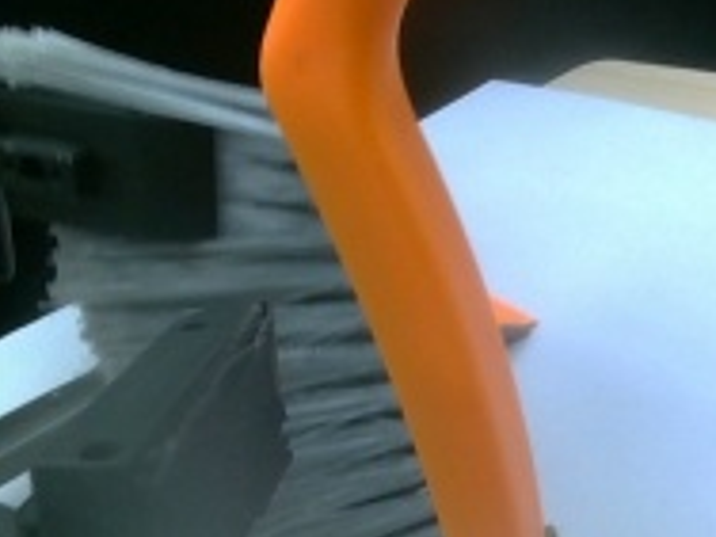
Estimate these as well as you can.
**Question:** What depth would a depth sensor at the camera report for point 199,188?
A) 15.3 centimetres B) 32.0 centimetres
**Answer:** A) 15.3 centimetres

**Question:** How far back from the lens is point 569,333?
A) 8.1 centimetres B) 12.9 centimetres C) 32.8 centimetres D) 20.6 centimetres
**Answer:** C) 32.8 centimetres

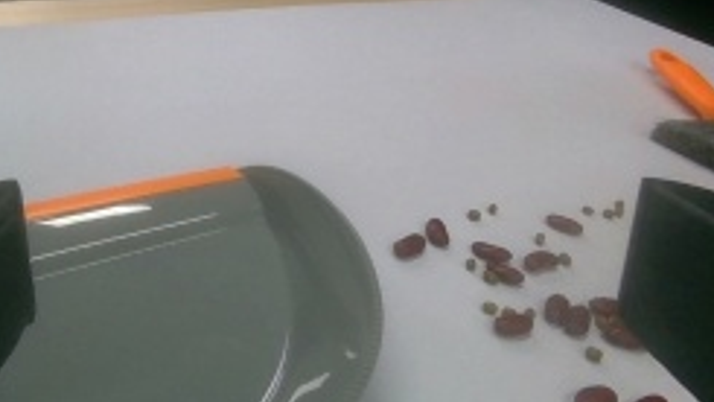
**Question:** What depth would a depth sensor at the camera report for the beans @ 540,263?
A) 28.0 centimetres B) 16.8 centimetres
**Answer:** A) 28.0 centimetres

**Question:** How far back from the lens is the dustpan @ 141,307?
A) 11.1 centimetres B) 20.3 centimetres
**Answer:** B) 20.3 centimetres

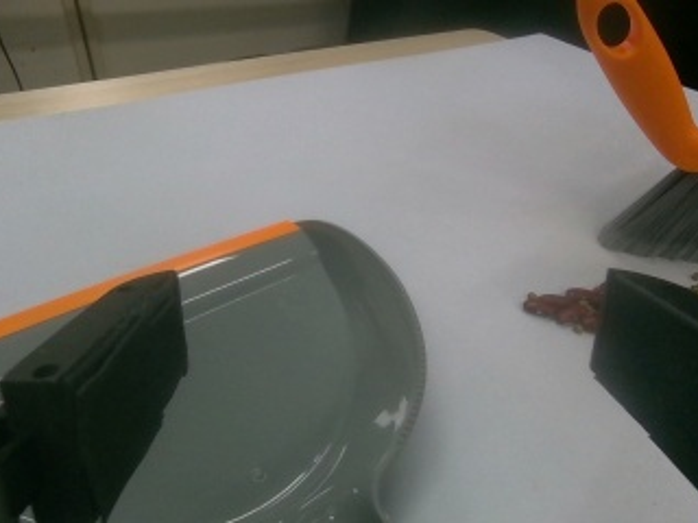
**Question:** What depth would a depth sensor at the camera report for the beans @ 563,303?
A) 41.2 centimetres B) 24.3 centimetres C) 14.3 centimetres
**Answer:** B) 24.3 centimetres

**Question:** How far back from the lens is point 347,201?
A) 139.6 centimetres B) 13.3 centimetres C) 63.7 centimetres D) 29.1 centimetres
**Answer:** D) 29.1 centimetres

